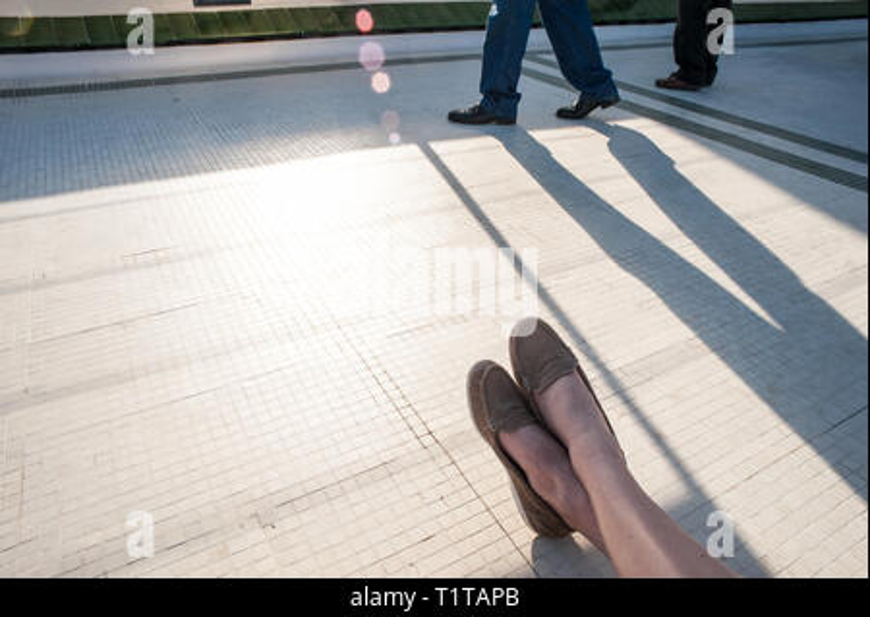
What's your best estimate of how long the black leather shoe @ x=476, y=117 is? Use m. Digits only. Answer: 0.28
